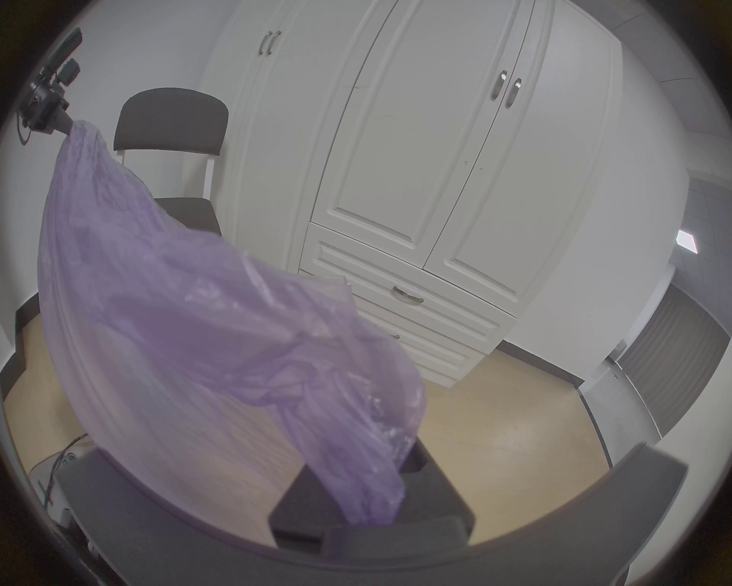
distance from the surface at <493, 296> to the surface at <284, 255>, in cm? I get 74.8 centimeters.
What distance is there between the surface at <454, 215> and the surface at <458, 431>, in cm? That's roughly 78.3 centimeters.
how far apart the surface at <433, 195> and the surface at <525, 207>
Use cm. Best guess: 27.6 centimeters.
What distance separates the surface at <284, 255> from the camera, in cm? Estimated at 70.3 centimeters.
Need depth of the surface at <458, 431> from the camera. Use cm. Roughly 63.8 centimeters from the viewpoint.
